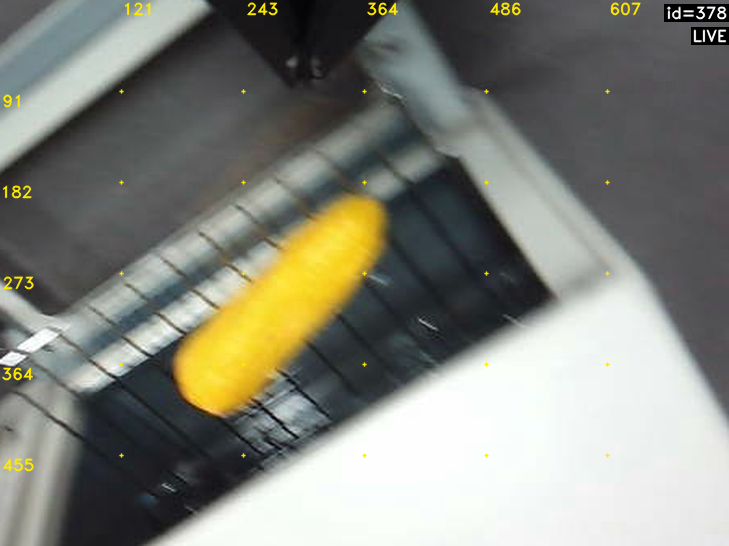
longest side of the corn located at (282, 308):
13.3 cm
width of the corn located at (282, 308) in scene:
4.0 cm
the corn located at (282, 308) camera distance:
34.1 cm
